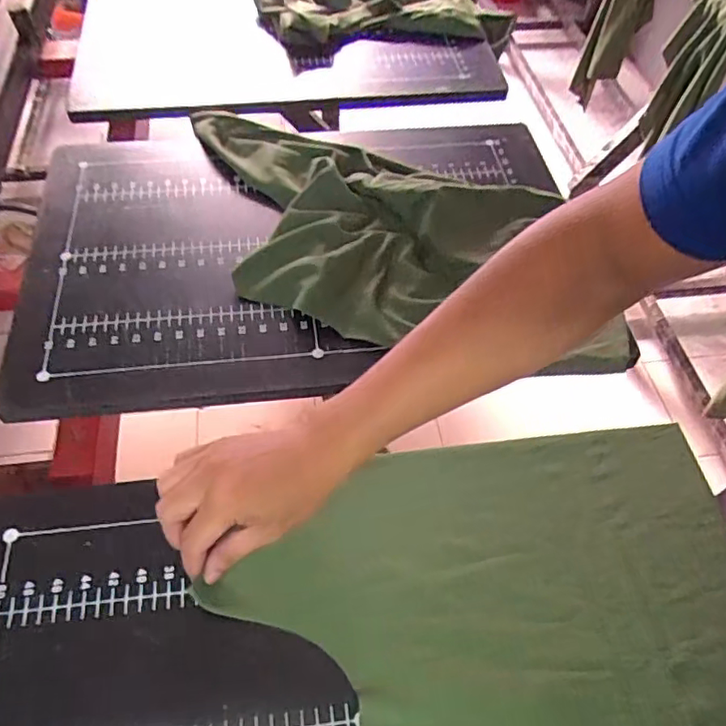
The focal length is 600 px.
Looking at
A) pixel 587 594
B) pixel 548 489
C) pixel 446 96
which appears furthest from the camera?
pixel 446 96

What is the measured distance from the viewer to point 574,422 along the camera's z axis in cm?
153.7

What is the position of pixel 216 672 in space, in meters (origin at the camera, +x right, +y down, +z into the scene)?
(-0.100, 0.212, 0.385)

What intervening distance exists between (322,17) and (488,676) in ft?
2.878

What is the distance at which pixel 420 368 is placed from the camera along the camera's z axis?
16.64 inches

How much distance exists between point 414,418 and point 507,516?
125 mm

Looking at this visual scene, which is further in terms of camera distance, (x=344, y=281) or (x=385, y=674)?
(x=344, y=281)

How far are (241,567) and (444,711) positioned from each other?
17.3 centimetres

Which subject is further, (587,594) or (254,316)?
(254,316)

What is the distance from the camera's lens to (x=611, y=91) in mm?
2176

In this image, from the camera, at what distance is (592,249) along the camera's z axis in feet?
1.266

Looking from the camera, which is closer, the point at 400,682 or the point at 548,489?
the point at 400,682

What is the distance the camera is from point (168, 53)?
3.672ft

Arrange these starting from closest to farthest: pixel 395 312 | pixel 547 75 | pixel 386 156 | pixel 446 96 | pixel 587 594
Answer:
pixel 587 594 < pixel 395 312 < pixel 386 156 < pixel 446 96 < pixel 547 75

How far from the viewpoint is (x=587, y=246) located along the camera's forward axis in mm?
387

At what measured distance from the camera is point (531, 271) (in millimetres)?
403

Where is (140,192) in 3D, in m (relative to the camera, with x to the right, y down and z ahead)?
(-0.251, -0.188, 0.693)

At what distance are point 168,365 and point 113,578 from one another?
200mm

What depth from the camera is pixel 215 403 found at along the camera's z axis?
542 mm

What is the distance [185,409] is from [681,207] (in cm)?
41.3

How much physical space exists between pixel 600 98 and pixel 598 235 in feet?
6.890

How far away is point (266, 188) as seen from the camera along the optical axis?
701 mm

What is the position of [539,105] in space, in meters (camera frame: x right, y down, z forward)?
(0.590, -0.849, 2.119)
